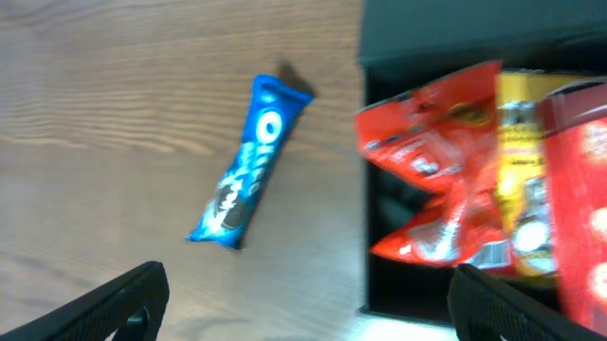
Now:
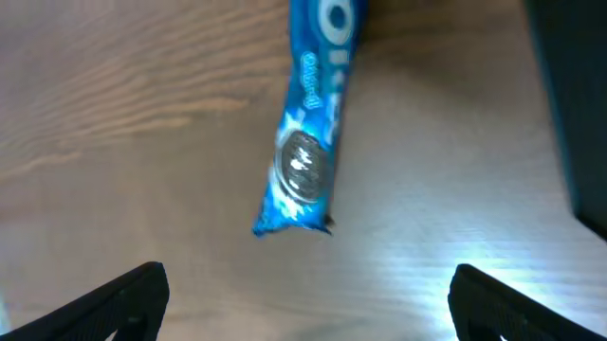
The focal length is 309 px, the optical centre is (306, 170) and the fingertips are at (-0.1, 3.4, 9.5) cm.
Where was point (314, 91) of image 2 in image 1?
[246, 164]
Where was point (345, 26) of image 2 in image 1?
[273, 134]
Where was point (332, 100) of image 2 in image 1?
[256, 171]
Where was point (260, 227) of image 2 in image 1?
[191, 236]
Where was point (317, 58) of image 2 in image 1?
[254, 146]
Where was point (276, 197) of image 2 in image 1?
[207, 219]
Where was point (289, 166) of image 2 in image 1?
[221, 203]
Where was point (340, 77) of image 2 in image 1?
[265, 159]
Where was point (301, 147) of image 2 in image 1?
[229, 194]
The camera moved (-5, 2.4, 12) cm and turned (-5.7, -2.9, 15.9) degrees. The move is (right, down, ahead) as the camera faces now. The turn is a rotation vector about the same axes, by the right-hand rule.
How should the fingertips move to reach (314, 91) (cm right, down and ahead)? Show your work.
Match in image 1: (246, 164)
Lens distortion: small
With the camera's turn undone = (246, 164) rotated by (5.7, 2.9, -15.9) degrees = (258, 148)
Shift in y = 148 − 91 = 57 px
Pixels from centre = 148 − 170 = -22 px
Depth = (focal length × move down − pixels from centre × move ahead) ÷ shift = (309 × 2.4 − (-22) × 12) ÷ 57 = (741.6 − (-264)) ÷ 57 = 1005.6 ÷ 57 = 17.6 cm
Right of the camera = (x − centre x) × depth ÷ focal length = (314 − 306) × 17.6 ÷ 309 = 0.5 cm
Down from the camera = (y − centre y) × depth ÷ focal length = (91 − 170) × 17.6 ÷ 309 = -4.5 cm
Offset = (right, down, depth) − fingertips = (0.5, -4.5, 17.6) − (-0.1, 3.4, 9.5) = (0.6, -7.9, 8.1) cm
Between the fingers? no
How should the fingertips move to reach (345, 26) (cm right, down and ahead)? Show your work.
Match in image 1: (273, 134)
Lens distortion: small
With the camera's turn undone = (273, 134) rotated by (5.7, 2.9, -15.9) degrees = (275, 111)
Shift in y = 111 − 26 = 85 px
Pixels from centre = 111 − 170 = -59 px
Depth = (focal length × move down − pixels from centre × move ahead) ÷ shift = (309 × 2.4 − (-59) × 12) ÷ 85 = (741.6 − (-708)) ÷ 85 = 1449.6 ÷ 85 = 17.1 cm
Right of the camera = (x − centre x) × depth ÷ focal length = (345 − 306) × 17.1 ÷ 309 = 2.2 cm
Down from the camera = (y − centre y) × depth ÷ focal length = (26 − 170) × 17.1 ÷ 309 = -8.0 cm
Offset = (right, down, depth) − fingertips = (2.2, -8.0, 17.1) − (-0.1, 3.4, 9.5) = (2.3, -11.4, 7.6) cm
Between the fingers? no
